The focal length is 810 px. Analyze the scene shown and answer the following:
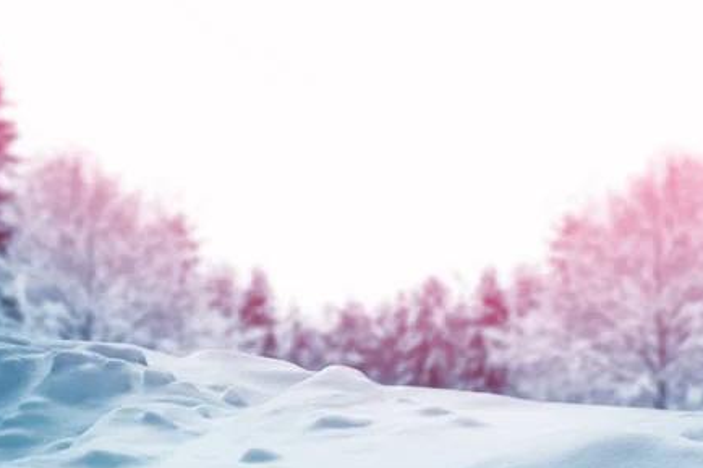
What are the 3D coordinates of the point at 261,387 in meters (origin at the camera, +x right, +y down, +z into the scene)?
(-0.58, 1.00, 5.29)

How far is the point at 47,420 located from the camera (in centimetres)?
419

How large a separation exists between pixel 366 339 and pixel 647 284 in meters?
21.8

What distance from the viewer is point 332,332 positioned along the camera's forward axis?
127ft

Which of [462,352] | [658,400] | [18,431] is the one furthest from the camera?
[462,352]

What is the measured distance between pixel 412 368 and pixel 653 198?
50.3ft

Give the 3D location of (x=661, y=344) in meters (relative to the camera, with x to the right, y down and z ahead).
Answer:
(6.57, 2.33, 16.93)

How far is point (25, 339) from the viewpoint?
216 inches

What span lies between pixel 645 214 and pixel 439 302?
14866 mm

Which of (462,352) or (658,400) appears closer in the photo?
(658,400)

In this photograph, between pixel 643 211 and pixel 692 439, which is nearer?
pixel 692 439

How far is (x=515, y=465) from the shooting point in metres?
3.00

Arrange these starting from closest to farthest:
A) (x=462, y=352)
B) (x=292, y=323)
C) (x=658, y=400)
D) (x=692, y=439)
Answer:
(x=692, y=439)
(x=658, y=400)
(x=462, y=352)
(x=292, y=323)

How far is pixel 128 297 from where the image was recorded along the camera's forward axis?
2002 cm

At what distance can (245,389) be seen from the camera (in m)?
5.18

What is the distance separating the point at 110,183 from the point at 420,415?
17.4m

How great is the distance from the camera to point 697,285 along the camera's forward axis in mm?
16886

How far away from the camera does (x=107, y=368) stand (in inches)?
191

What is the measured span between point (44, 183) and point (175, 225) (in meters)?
3.50

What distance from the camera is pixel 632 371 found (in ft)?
56.4

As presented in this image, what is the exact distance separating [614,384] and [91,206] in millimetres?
12889

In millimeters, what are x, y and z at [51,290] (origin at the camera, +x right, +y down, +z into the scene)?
(-7201, 1359, 19580)

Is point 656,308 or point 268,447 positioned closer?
point 268,447
